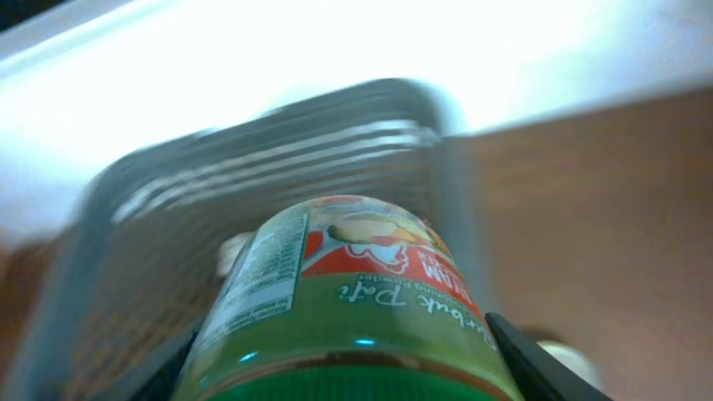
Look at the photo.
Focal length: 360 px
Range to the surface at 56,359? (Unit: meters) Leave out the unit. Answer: 0.419
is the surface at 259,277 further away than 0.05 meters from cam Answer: Yes
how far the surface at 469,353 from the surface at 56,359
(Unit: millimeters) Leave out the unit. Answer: 536
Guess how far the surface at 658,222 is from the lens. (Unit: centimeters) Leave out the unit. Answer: 45.3
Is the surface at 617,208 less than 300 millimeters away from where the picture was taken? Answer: No
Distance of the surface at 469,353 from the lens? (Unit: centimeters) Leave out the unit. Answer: 6.4
